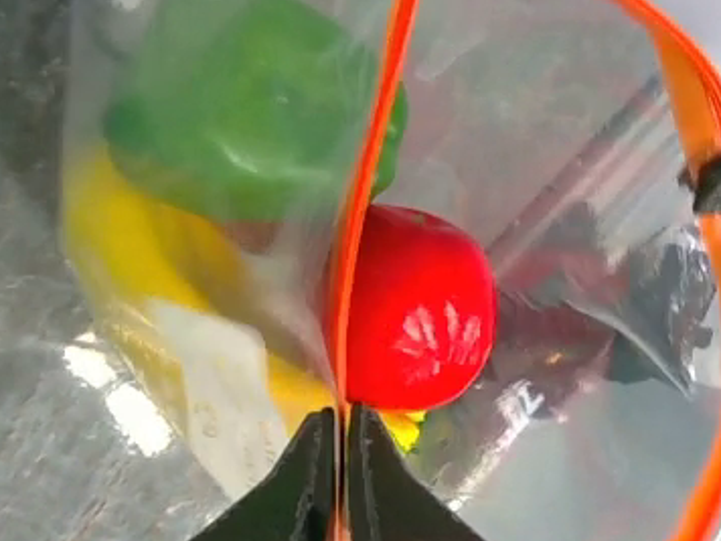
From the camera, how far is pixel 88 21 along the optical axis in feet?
1.23

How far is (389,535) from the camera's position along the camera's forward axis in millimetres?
90

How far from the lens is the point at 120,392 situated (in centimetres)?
39.8

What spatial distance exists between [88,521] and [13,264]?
5.32 inches

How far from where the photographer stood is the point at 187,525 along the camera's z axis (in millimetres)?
430

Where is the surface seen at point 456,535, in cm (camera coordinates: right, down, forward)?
(1.1, 3.1, 9.0)

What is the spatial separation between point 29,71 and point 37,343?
4.85 inches

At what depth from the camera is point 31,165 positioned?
0.36 m

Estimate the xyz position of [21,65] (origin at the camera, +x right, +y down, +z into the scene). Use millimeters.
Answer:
(-151, -91, 356)

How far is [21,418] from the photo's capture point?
1.201ft

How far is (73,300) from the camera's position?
0.38m

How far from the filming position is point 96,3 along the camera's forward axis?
37.6 centimetres

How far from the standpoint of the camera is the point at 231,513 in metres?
0.10

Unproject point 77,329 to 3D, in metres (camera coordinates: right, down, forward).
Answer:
(-0.137, 0.029, 0.381)
